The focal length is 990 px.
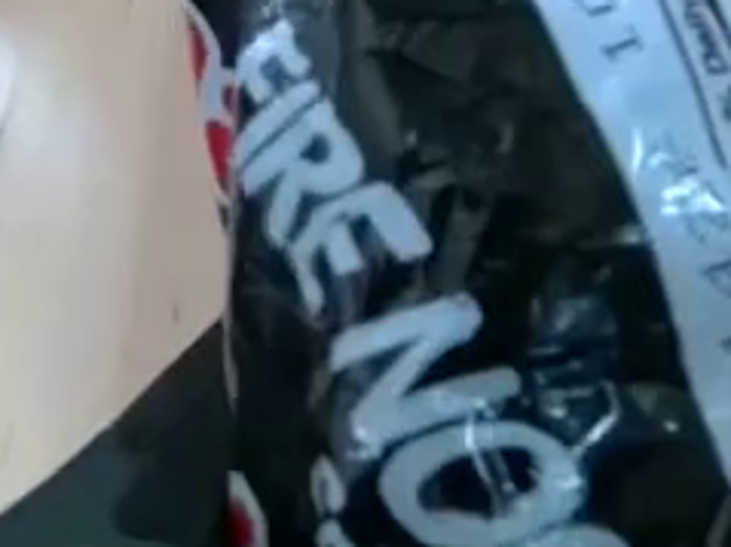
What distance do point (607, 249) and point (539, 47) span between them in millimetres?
14

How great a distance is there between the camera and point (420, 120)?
0.217 ft

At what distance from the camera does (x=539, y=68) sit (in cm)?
6.7

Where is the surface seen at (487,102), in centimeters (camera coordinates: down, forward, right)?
(-1.1, 6.6, 0.8)

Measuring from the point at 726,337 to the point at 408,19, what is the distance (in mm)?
29

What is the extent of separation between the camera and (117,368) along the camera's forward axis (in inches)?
7.55

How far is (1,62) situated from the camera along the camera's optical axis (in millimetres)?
256

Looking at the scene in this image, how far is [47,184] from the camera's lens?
0.23 metres

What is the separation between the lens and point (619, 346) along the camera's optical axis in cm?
6.2

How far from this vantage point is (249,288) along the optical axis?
69 millimetres

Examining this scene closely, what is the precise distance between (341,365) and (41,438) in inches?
5.69

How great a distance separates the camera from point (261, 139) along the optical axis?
69 millimetres

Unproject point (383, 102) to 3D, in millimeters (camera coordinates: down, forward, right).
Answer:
(-12, 67, 1)

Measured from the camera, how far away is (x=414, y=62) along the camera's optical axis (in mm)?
67

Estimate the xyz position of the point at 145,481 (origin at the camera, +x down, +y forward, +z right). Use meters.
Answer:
(0.014, 0.066, -0.015)

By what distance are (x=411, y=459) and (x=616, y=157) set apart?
0.02 meters

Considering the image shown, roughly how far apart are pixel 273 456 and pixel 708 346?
0.093 feet
